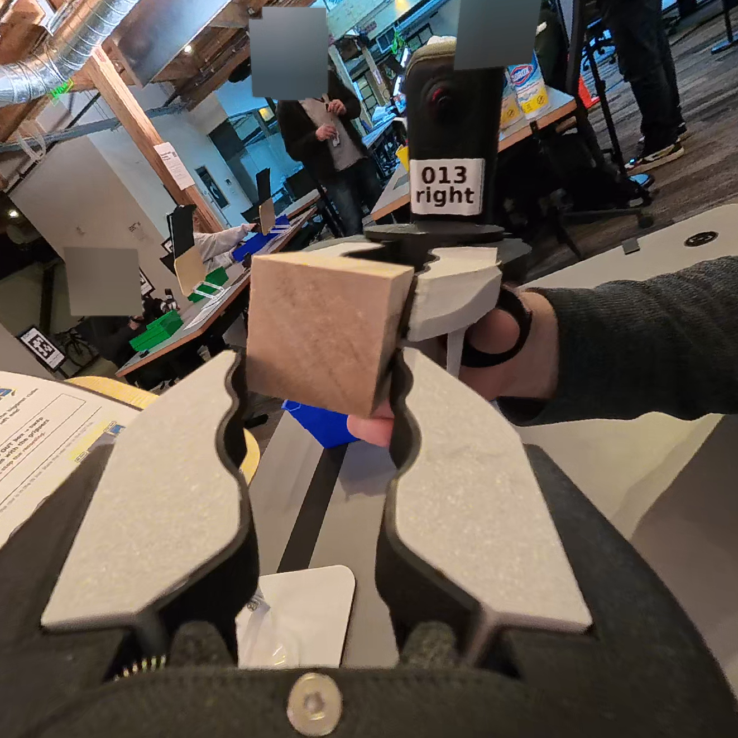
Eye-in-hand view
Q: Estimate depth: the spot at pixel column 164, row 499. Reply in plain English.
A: It's 7.3cm away.
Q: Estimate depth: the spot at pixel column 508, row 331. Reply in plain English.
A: It's 20.8cm away.
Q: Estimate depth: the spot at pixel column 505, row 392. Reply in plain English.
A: It's 30.4cm away.
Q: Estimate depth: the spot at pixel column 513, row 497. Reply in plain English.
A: It's 8.1cm away.
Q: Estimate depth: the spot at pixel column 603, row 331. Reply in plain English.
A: It's 32.4cm away.
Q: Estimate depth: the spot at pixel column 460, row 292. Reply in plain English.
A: It's 15.1cm away.
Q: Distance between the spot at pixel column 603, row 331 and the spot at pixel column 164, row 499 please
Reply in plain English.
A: They're about 31.8cm apart.
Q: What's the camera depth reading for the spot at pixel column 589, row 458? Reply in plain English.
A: Somewhere near 45.4cm.
